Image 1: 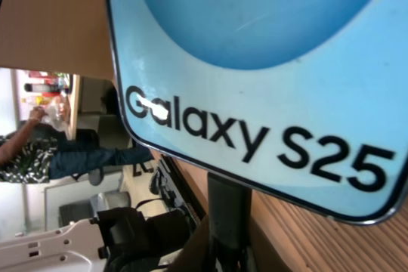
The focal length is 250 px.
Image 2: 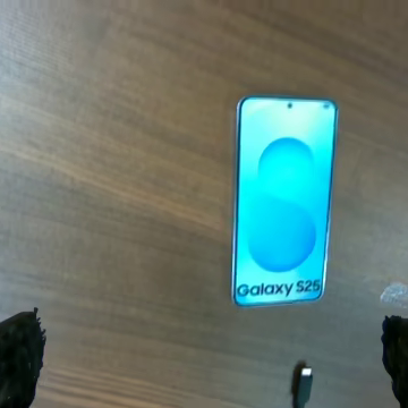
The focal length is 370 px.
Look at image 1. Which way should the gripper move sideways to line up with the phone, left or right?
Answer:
right
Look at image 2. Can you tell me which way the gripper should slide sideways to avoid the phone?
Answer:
left
